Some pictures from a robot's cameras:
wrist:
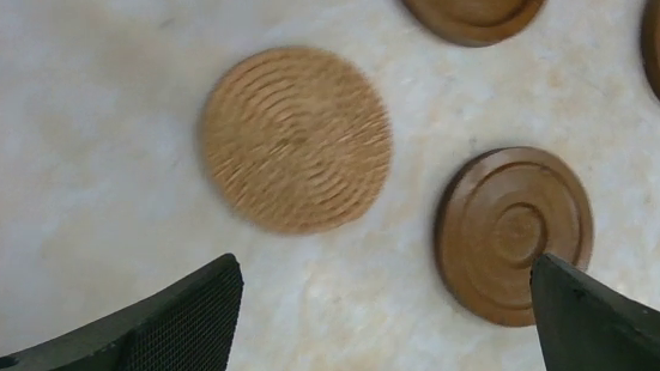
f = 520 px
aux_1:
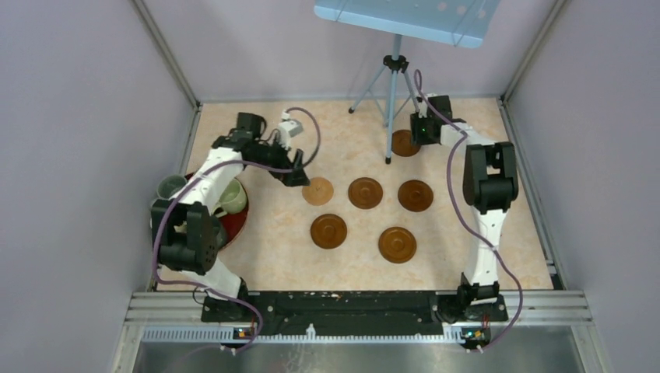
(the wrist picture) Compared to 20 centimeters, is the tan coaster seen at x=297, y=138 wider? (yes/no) No.
